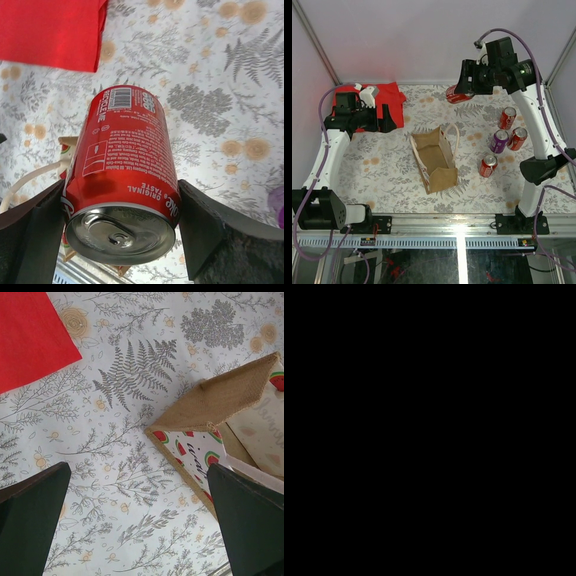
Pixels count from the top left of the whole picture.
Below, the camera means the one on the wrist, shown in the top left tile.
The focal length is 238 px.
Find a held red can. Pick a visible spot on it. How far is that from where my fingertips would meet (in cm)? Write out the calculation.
Where the fingertips would meet: at (122, 177), depth ≈ 14.9 cm
Held red can: at (121, 157), depth ≈ 11.4 cm
Ahead = object depth - fingertip depth = 11.4 - 14.9 = -3.5 cm
Right of the fingertips ≈ 0.0 cm
Down from the fingertips ≈ -1.4 cm
Distance = √(ahead² + right² + down²) = √((-3.5)² + 0.0² + (-1.4)²) = 3.8 cm
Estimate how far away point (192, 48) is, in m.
0.452
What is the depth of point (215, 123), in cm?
44.3
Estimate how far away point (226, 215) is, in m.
0.085
